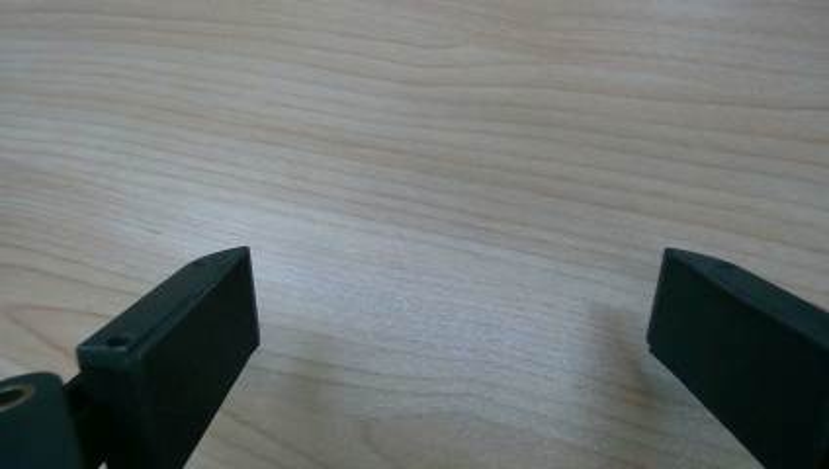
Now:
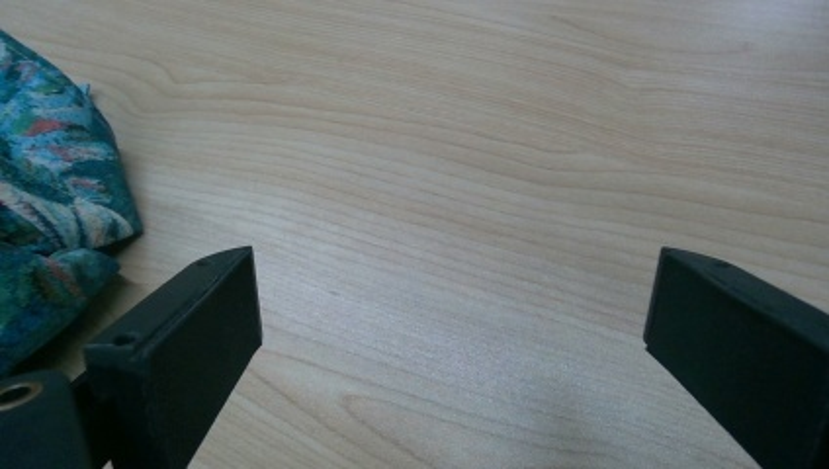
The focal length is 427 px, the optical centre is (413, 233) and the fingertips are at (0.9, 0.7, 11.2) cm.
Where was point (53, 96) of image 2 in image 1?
out of view
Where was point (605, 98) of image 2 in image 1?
out of view
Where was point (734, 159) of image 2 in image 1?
[637, 41]
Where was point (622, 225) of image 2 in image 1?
[506, 124]
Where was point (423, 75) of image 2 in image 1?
out of view
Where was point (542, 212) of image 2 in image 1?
[412, 116]
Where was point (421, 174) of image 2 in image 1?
[271, 85]
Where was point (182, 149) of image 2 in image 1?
out of view
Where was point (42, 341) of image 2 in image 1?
out of view
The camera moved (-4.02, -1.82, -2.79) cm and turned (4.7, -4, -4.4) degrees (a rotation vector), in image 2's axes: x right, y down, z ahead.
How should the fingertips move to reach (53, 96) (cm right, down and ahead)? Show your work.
Match in image 1: out of view, so can't triangulate
Depth by eye ≈ 18.2 cm
Right of the camera ≈ -15.5 cm
Down from the camera ≈ -5.9 cm
Offset = (right, down, depth) − fingertips = (-15.5, -5.9, 18.2) − (0.9, 0.7, 11.2) = (-16.4, -6.6, 7.0) cm
Between the fingers? no
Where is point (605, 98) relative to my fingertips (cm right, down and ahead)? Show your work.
Match in image 1: out of view, so can't triangulate
Depth by eye ≈ 20.0 cm
Right of the camera = (x − centre x) × depth ÷ focal length = (605 − 413) × 20.0 ÷ 427 = 9.0 cm
Down from the camera = (y − centre y) × depth ÷ focal length = (98 − 233) × 20.0 ÷ 427 = -6.3 cm
Offset = (right, down, depth) − fingertips = (9.0, -6.3, 20.0) − (0.9, 0.7, 11.2) = (8.1, -7.0, 8.8) cm
Between the fingers? no
